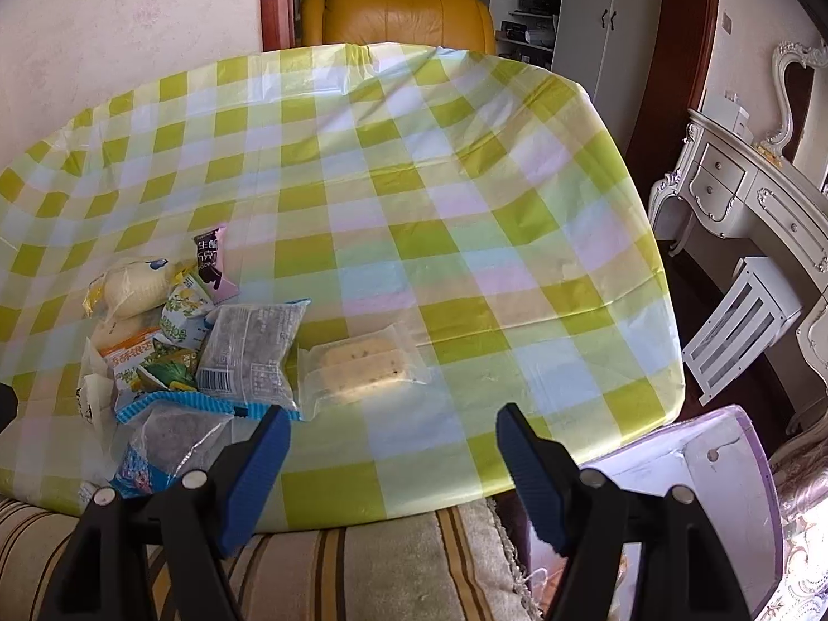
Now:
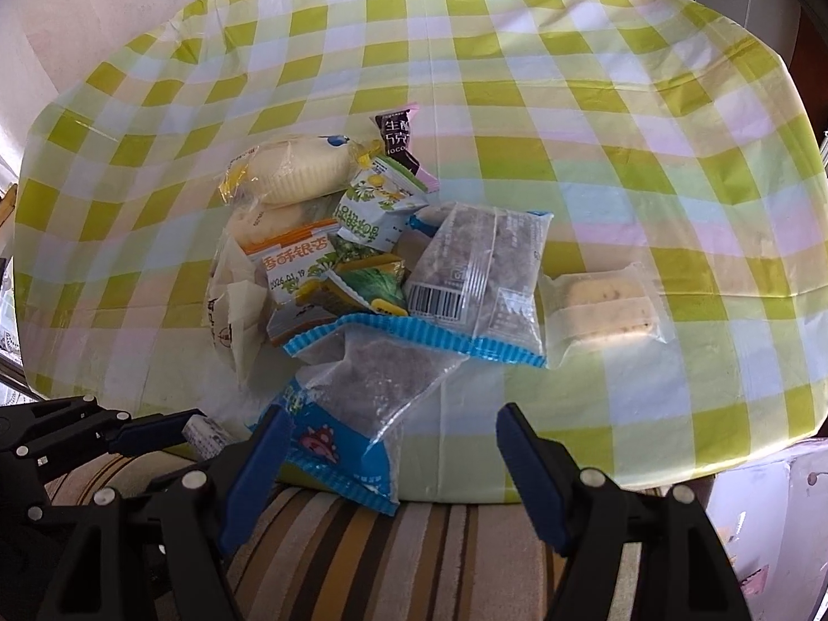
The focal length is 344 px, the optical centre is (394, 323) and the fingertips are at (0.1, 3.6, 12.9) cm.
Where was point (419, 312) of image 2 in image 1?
[205, 388]
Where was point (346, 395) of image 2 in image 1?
[157, 448]
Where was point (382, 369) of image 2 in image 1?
[176, 428]
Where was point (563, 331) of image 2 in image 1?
[312, 390]
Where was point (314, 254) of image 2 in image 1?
[143, 354]
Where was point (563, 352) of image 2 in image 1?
[314, 406]
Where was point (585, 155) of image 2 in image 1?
[370, 238]
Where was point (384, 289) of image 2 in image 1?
[177, 374]
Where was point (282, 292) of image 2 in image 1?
[122, 382]
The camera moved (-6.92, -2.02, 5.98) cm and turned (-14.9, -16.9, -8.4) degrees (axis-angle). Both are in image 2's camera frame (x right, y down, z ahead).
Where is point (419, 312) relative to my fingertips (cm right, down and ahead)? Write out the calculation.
In image 1: (205, 388)
Lens distortion: too large to triangulate
Estimated depth ≈ 15.6 cm
Right of the camera = (x − centre x) × depth / focal length = (419 − 394) × 15.6 / 344 = 1.1 cm
Down from the camera = (y − centre y) × depth / focal length = (312 − 323) × 15.6 / 344 = -0.5 cm
Offset = (right, down, depth) − fingertips = (1.1, -0.5, 15.6) − (0.1, 3.6, 12.9) = (1.0, -4.1, 2.7) cm
Between the fingers? no
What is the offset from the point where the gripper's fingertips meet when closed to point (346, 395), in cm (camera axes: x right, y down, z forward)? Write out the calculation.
In image 1: (157, 448)
Lens distortion: too large to triangulate
Estimated depth ≈ 12.8 cm
Right of the camera = (x − centre x) × depth / focal length = (346 − 394) × 12.8 / 344 = -1.8 cm
Down from the camera = (y − centre y) × depth / focal length = (395 − 323) × 12.8 / 344 = 2.7 cm
Offset = (right, down, depth) − fingertips = (-1.8, 2.7, 12.8) − (0.1, 3.6, 12.9) = (-1.9, -0.9, -0.1) cm
Between the fingers? yes
